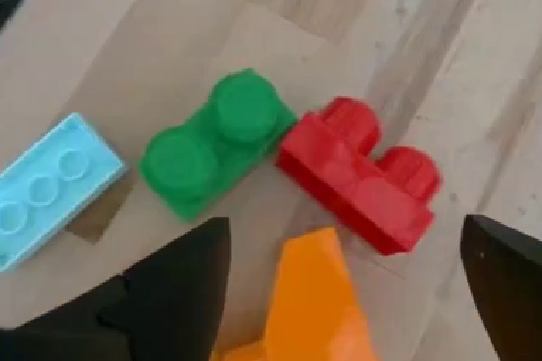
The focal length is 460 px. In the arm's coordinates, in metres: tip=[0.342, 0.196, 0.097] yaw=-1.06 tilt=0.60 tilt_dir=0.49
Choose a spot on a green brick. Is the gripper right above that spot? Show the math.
Green brick: pixel (203, 153)
Where the gripper would land: (327, 247)
Gap right in the image ≈ -0.045 m
Gap up in the image ≈ 0.032 m
Image right, in the arm's axes = (cos(yaw), sin(yaw)) = (cos(-1.06), sin(-1.06)) = (0.489, -0.872)
Image up, in the arm's axes = (-sin(yaw), cos(yaw)) = (0.872, 0.489)
Move = gap right * image right + gap up * image up = -0.045 * (0.489, -0.872) + 0.032 * (0.872, 0.489) = (0.006, 0.055) m
Goal = tip + move = (0.342, 0.196) + (0.006, 0.055) = (0.348, 0.251) m
Distance to move = sqrt(0.006^2 + 0.055^2) = 0.055 m
Lined up (within 0.02 m)? 0.055 >= 0.02, so no
